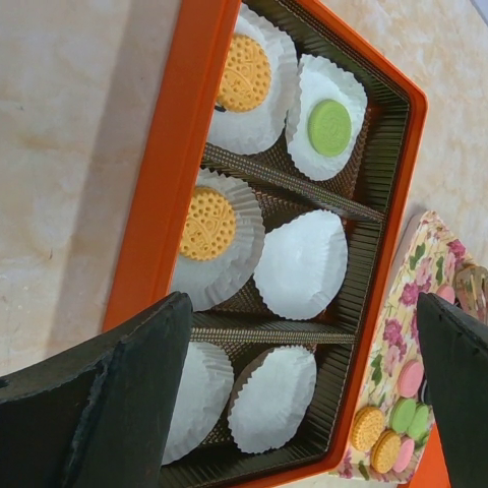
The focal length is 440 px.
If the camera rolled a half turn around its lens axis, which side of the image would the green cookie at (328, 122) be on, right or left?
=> Left.
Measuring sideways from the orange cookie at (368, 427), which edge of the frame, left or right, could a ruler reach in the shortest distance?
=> Right.
